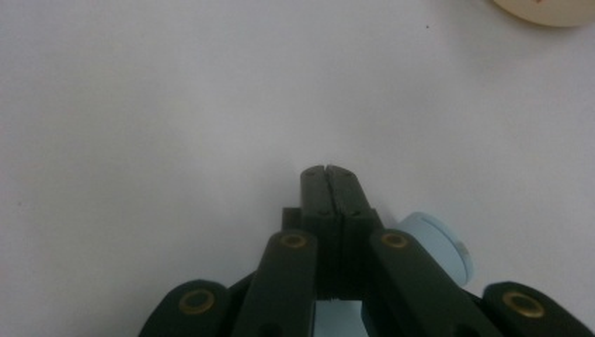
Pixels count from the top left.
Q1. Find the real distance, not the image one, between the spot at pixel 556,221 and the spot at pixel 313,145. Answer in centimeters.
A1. 12.2 centimeters

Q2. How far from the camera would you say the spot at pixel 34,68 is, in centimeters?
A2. 12.2 centimeters

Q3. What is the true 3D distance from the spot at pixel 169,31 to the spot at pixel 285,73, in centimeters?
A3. 5.4 centimeters

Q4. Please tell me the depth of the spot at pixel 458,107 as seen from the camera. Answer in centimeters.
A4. 14.7 centimeters

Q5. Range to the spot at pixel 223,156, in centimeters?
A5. 12.8 centimeters

